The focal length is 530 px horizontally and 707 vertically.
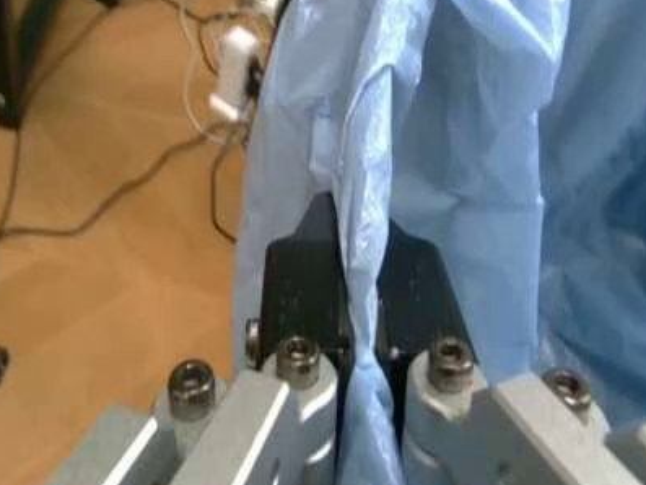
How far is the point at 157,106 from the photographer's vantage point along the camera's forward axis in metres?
1.280

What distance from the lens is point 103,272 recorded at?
0.982 meters

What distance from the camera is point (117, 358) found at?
0.899 m

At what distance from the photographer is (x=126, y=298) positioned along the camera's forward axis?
966 millimetres

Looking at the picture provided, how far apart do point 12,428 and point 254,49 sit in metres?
0.797

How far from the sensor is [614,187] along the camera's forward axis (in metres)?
0.167

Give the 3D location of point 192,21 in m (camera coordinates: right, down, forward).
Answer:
(-0.386, -0.489, 1.528)

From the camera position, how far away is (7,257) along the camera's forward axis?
934mm

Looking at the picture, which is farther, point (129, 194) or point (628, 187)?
point (129, 194)

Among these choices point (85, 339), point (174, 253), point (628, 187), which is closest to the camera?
point (628, 187)

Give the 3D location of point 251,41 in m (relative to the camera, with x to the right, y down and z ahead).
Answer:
(-0.173, -0.362, 1.252)

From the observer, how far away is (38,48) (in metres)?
1.211

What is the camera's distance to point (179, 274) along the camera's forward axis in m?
1.033

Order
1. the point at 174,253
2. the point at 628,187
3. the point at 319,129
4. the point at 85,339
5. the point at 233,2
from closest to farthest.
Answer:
the point at 319,129 < the point at 628,187 < the point at 85,339 < the point at 174,253 < the point at 233,2

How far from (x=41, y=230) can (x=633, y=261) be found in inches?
41.02

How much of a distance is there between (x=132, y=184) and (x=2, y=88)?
11.54 inches

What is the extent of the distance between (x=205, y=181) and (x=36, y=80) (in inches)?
17.49

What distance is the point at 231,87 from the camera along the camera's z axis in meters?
1.290

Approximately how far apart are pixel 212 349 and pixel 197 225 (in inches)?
9.43

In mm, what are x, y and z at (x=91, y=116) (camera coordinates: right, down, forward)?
(-537, -219, 1193)

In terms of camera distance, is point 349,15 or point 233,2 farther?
point 233,2

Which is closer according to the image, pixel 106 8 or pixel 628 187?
pixel 628 187

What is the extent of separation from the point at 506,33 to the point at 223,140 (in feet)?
4.008
